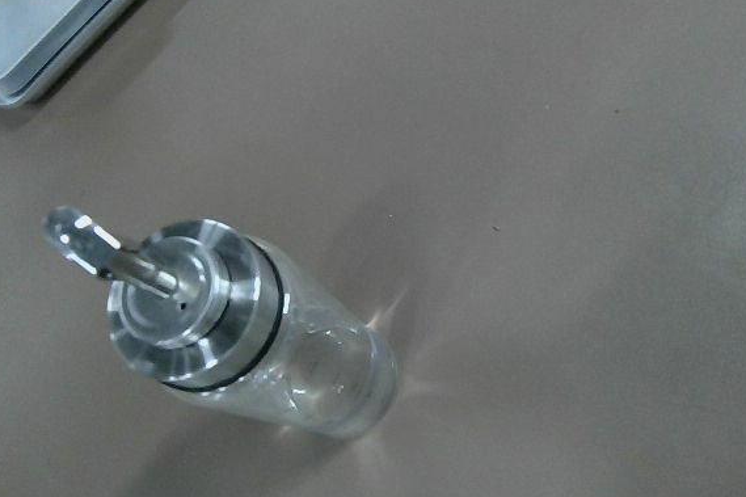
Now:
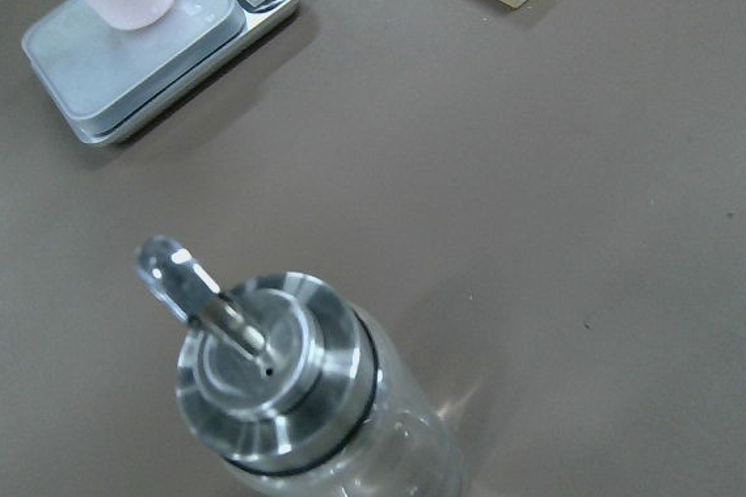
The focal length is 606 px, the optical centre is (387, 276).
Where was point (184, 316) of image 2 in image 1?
[94, 272]
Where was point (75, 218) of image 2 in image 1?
[5, 181]
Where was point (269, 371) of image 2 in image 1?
[183, 305]
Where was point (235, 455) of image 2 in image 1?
[171, 378]
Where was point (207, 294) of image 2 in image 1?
[111, 250]
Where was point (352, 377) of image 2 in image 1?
[255, 300]
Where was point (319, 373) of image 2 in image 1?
[227, 300]
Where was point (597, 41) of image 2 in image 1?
out of view
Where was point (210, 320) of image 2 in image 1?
[122, 271]
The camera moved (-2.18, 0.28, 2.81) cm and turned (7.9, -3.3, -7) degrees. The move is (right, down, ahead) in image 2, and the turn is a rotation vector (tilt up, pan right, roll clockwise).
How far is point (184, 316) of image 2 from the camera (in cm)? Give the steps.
Same point in image 1: (94, 272)
Lens distortion: small
Corrected for the turn = (94, 272) rotated by (-7.9, 3.3, 7) degrees = (132, 322)
Parallax in x = 132 − 184 = -52 px
Pixels from centre = 132 − 387 = -255 px
Depth = (focal length × move right − pixels from centre × move ahead) ÷ parallax = (606 × (-2.18) − (-255) × 2.81) ÷ (-52) = (-1321.08 − (-716.55)) ÷ (-52) = -604.53 ÷ (-52) = 11.6 cm
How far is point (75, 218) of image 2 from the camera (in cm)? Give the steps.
Same point in image 1: (5, 181)
Lens distortion: small
Corrected for the turn = (5, 181) rotated by (-7.9, 3.3, 7) degrees = (66, 225)
Parallax in x = 66 − 75 = -9 px, too small to triangulate
Depth ≈ 43.1 cm
